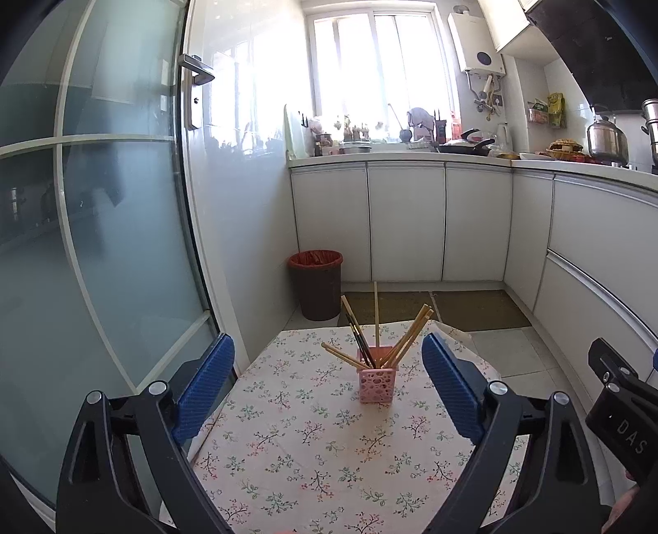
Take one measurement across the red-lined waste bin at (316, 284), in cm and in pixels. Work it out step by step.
True size ≈ 36.8 cm
Edge pixels: (315, 249), (315, 321)
Apparent size = 321 - 249 = 72 px
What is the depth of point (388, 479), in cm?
29.3
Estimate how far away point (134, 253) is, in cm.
30.9
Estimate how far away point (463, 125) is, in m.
1.41
